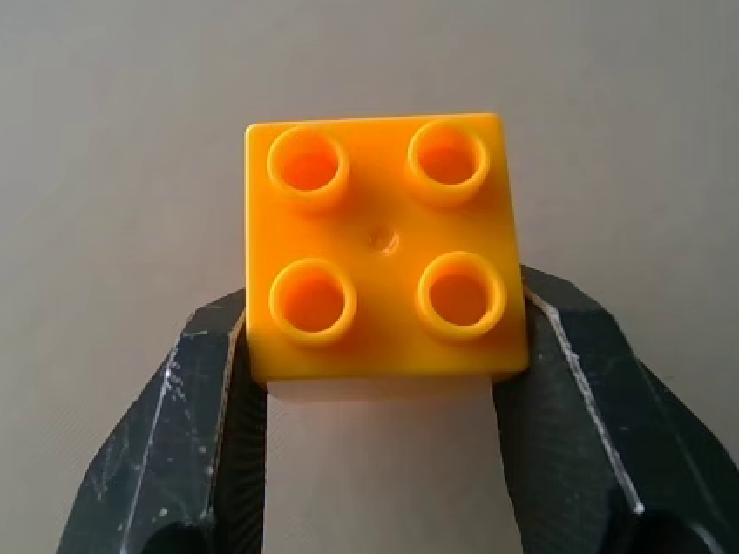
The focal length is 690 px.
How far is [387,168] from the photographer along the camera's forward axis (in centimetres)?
8.6

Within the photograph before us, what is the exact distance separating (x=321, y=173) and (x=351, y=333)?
0.072 ft

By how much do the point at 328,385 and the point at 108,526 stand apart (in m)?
0.032

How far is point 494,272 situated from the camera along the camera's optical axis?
0.261 feet

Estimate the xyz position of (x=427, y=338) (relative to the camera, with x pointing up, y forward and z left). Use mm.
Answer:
(-7, 80, -7)

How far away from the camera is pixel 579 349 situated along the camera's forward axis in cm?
7.2

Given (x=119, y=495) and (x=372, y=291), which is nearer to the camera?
(x=119, y=495)

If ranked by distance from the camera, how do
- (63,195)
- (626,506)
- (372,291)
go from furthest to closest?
(63,195), (372,291), (626,506)

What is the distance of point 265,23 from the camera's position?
164 mm

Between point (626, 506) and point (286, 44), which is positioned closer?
point (626, 506)

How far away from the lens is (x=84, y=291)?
0.437 feet

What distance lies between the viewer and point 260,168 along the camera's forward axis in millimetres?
86

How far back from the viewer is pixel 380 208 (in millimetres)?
85

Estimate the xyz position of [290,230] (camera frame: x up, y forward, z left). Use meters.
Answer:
(0.006, 0.084, 0.010)

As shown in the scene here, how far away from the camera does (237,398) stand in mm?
74

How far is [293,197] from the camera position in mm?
83

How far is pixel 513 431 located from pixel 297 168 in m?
0.043

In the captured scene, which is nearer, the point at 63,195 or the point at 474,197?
the point at 474,197

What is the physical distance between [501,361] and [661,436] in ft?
0.064

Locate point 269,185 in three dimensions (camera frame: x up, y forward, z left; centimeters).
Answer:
(1.2, 8.6, 1.3)

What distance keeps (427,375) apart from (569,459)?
1.8cm

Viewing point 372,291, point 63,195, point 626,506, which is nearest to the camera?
point 626,506

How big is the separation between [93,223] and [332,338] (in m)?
0.085
